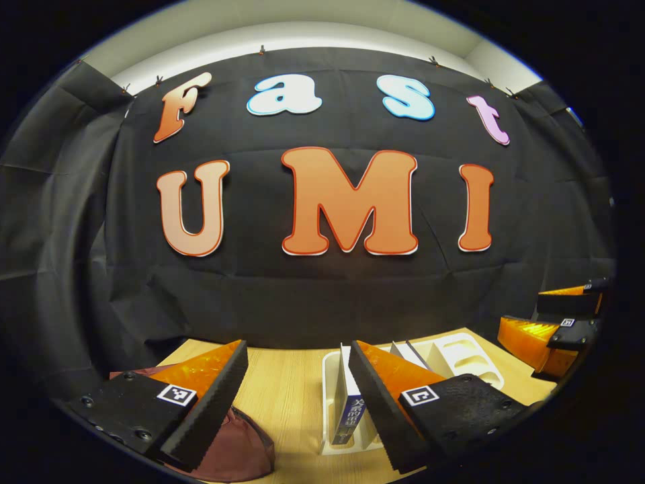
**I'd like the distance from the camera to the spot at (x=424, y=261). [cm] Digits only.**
58.1

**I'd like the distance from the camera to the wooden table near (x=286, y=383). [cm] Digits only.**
46.7

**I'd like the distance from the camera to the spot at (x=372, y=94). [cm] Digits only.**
52.0

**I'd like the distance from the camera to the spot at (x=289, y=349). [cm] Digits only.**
64.5

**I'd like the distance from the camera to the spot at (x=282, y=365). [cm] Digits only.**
55.4

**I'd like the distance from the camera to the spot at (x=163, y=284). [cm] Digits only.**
59.4

